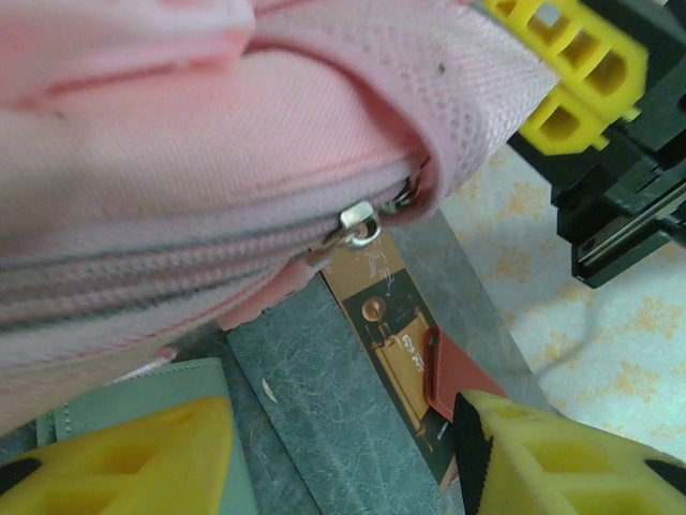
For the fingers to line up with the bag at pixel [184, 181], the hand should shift 2 cm left.
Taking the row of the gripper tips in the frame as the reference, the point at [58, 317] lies above it.
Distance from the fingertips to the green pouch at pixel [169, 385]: 12 cm.
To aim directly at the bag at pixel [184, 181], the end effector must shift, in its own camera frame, up.
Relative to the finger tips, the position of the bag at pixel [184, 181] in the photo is higher.
